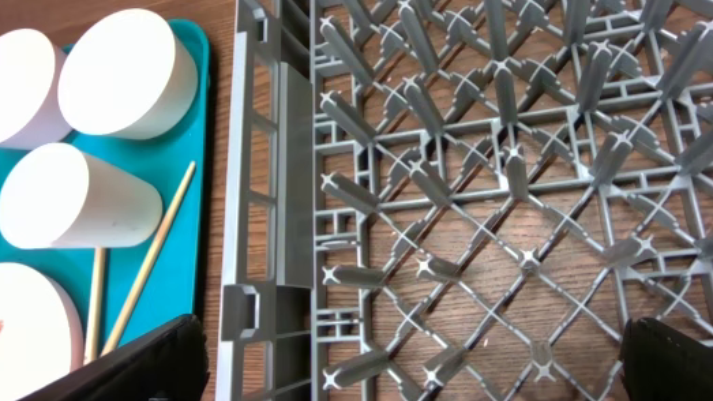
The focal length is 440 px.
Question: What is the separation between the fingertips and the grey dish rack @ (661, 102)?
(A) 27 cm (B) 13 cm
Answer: A

